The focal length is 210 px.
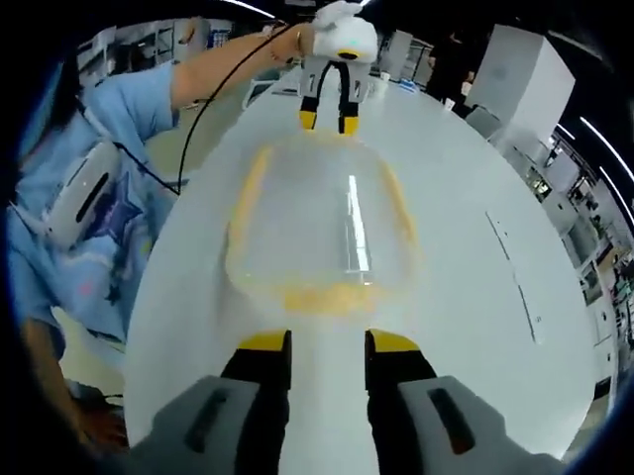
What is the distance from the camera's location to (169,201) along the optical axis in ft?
1.09

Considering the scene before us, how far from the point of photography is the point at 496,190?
45.6 cm

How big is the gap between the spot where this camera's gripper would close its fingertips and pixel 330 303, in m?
0.07

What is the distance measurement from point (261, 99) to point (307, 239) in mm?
570

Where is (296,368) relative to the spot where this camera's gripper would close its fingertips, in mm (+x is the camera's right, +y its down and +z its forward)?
(-39, 55, 28)

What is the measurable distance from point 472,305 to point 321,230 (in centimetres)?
22.4

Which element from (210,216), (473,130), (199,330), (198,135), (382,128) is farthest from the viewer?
(198,135)

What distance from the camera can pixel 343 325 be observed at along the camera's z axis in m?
0.19

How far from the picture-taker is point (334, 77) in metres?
0.94

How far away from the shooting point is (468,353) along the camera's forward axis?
0.590ft

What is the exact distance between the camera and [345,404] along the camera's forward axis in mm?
141

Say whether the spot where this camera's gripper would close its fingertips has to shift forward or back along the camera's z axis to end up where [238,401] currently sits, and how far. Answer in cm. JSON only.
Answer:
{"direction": "back", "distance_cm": 7.8}

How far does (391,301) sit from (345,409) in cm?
12.2

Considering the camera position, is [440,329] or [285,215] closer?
[440,329]

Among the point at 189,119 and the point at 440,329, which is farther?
the point at 189,119

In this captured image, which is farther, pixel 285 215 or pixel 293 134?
pixel 293 134

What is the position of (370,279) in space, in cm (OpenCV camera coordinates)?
(4.6, 4.2, 22.1)

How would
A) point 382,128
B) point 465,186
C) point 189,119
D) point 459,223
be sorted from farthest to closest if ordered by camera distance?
1. point 189,119
2. point 382,128
3. point 465,186
4. point 459,223

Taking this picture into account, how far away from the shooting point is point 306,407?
0.14 metres

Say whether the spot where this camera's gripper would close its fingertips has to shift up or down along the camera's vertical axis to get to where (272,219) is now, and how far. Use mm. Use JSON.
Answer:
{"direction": "up", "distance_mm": 82}

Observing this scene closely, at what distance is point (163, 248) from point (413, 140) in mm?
600

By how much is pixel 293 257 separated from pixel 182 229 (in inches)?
5.92

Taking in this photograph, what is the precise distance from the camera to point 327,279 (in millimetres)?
212

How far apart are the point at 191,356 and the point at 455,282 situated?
0.31 metres

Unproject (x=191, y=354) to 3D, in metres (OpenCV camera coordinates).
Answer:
(-0.126, 0.104, 0.140)

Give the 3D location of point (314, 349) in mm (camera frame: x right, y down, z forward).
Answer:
(-13, 97, 169)

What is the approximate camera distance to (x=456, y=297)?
224 mm
